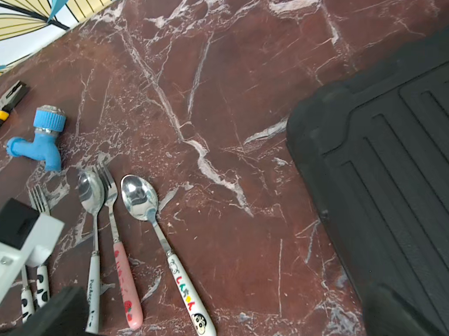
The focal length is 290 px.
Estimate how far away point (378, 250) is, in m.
0.19
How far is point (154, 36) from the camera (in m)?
0.43
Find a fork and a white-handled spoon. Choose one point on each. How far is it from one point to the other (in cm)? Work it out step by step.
Fork: at (123, 269), depth ≈ 31.3 cm
White-handled spoon: at (138, 191), depth ≈ 32.3 cm
Gap in the image plane ≈ 7.7 cm
Depth gap = 32.3 - 31.3 = 1.0 cm
Total distance = sqrt(gap in the image plane^2 + depth gap^2) = sqrt(7.7^2 + 1.0^2) = 7.8 cm
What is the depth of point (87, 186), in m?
0.35
